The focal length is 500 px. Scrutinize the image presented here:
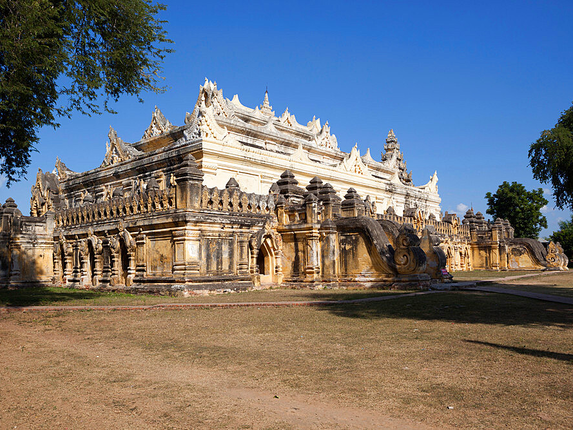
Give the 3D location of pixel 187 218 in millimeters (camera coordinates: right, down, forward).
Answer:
(-3137, 122, 15792)

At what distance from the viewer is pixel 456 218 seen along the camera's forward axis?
33.2 metres

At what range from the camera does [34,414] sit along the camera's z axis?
4.47 meters

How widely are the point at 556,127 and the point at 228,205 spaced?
24075 millimetres

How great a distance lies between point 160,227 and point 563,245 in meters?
45.5

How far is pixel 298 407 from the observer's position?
4.59m

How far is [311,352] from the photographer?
6848mm

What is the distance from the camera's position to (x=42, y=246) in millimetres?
23755

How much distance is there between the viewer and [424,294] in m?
14.3

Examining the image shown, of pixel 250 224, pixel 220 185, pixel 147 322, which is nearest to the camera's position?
pixel 147 322

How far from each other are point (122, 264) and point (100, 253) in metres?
1.47

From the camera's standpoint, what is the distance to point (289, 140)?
1450 inches

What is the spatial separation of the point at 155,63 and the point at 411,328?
10.3m

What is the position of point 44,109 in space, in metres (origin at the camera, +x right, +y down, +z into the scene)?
(-6.04, -2.64, 12.42)

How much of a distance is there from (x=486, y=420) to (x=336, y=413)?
48.7 inches

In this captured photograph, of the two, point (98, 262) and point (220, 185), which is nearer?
point (98, 262)

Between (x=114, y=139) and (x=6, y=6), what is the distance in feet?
81.9

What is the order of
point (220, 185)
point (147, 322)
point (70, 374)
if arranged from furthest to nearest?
point (220, 185) > point (147, 322) > point (70, 374)

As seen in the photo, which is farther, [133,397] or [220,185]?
[220,185]

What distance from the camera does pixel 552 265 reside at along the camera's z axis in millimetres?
30736

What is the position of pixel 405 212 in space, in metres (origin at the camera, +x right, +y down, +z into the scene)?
(6.63, -0.14, 28.22)

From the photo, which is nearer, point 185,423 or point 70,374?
point 185,423

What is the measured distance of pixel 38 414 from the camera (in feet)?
14.7
